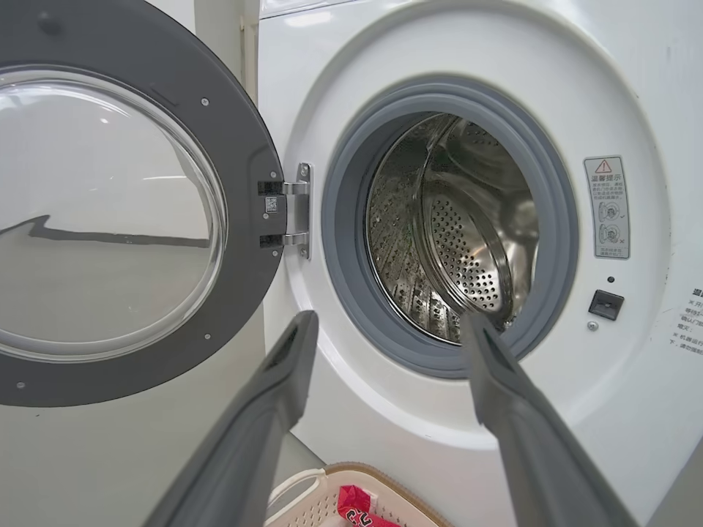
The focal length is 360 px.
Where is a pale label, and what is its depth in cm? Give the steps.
Location: (605, 207)
Edges: (603, 156), (615, 258)
Size in pixels = sqrt((615 - 603)**2 + (258 - 156)**2) = 103 px
Real size ~ 8.3 cm
Distance = focal length * real size / size in pixels = 360 * 8.3 / 103 = 29.0 cm
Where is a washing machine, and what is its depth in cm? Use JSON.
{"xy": [642, 88], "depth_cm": 24.1}
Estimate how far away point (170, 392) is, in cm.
79.1
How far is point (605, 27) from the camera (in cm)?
24.9
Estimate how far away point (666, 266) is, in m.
0.252
